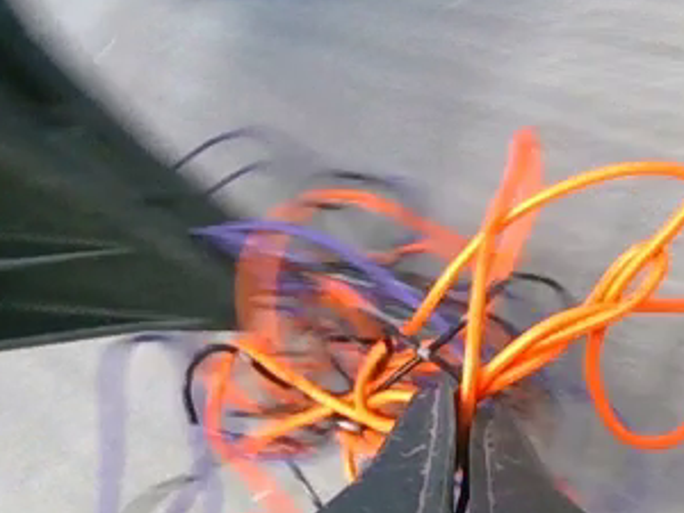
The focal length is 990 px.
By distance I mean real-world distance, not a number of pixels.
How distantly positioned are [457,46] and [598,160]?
7.5 cm

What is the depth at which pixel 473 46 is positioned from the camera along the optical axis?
319 millimetres

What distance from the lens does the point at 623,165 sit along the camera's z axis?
0.872 ft

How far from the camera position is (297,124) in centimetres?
36.2

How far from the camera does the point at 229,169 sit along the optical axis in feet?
1.243

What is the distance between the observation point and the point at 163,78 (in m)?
0.428

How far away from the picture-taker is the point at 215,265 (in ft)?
0.784

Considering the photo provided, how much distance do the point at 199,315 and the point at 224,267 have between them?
0.052 feet

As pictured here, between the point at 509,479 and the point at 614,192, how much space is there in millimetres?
176

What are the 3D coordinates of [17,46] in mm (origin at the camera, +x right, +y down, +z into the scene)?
(-71, -46, 233)

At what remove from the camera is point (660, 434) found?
23.3cm

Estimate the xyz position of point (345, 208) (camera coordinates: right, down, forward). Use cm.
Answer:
(0.2, -1.6, 33.2)

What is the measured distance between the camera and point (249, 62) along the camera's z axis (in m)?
0.394

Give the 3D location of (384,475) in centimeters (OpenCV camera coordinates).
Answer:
(0.5, 2.4, 10.9)

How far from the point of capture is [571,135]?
0.282 m

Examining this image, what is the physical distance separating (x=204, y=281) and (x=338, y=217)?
0.098 m
